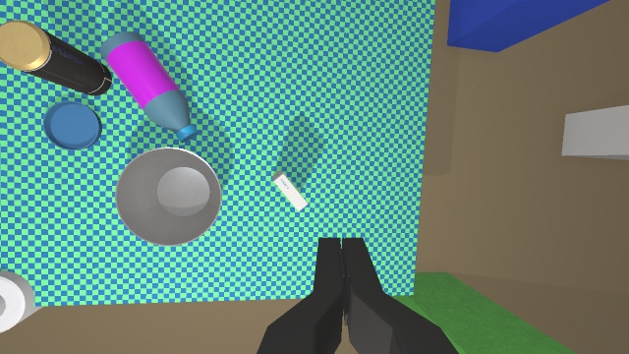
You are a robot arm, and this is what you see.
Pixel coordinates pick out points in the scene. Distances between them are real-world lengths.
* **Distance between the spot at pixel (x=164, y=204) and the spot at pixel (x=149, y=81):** 7.4 inches
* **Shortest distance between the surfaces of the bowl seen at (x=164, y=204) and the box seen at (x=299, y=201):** 3.0 inches
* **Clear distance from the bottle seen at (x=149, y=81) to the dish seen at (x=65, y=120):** 2.6 inches
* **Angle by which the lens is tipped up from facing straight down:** 10°
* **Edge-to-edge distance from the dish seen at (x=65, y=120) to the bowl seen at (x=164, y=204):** 3.5 inches
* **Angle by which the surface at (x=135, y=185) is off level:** 67°
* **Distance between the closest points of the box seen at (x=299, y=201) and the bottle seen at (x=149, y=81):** 5.3 inches
